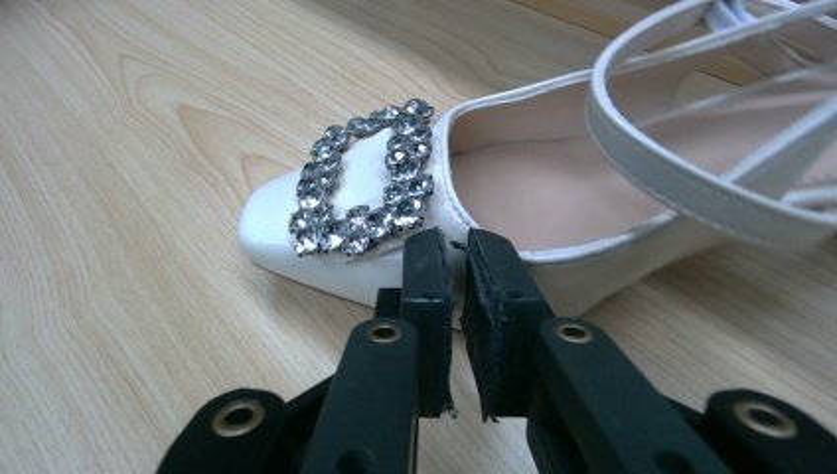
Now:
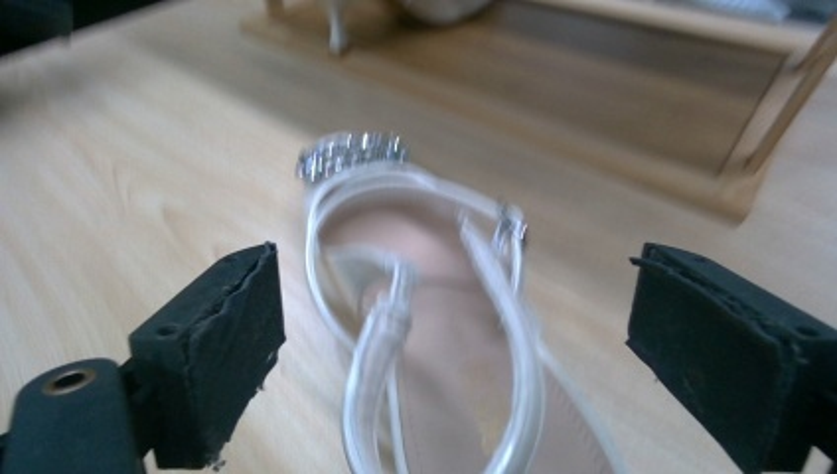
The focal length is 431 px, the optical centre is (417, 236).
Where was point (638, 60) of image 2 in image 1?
out of view
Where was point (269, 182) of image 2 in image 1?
[309, 84]
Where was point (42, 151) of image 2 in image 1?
[36, 33]
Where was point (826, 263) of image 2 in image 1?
out of view
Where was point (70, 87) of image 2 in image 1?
out of view
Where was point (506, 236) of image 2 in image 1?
moved
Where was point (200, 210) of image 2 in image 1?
[224, 111]
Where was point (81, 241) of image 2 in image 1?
[80, 139]
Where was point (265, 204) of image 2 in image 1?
[304, 108]
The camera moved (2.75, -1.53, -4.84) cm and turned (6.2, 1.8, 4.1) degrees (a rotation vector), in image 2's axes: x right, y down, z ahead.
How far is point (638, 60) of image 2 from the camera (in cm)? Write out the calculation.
Same point in image 1: out of view, so can't triangulate
Estimated depth ≈ 34.1 cm
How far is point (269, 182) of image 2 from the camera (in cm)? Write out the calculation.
Same point in image 1: (309, 84)
Lens distortion: small
Corrected for the turn = (309, 84) rotated by (-6.2, -1.8, -4.1) degrees = (289, 142)
Parallax in y = 142 − 182 = -40 px
Pixels from centre = 142 − 236 = -94 px
Depth = (focal length × move down − pixels from centre × move ahead) / parallax = (431 × (-1.53) − (-94) × (-4.84)) / (-40) = (-659.43 − 454.96) / (-40) = -1114.39 / (-40) = 27.9 cm
